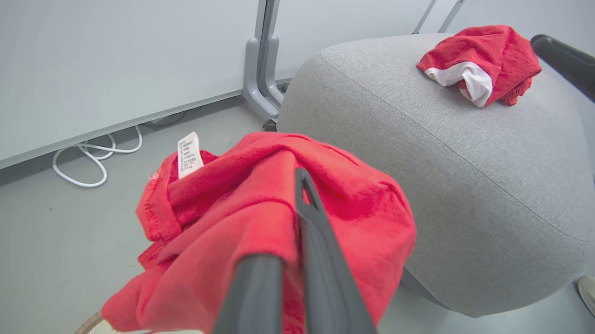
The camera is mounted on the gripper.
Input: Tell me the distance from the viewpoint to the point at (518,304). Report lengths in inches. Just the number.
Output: 12.1
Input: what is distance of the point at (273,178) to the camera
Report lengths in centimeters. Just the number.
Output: 8.8
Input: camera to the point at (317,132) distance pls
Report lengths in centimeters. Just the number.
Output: 45.2
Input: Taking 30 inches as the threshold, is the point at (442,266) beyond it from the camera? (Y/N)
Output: N
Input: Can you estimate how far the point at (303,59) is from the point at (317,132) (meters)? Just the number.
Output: 0.504
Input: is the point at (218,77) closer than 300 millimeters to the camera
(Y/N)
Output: N
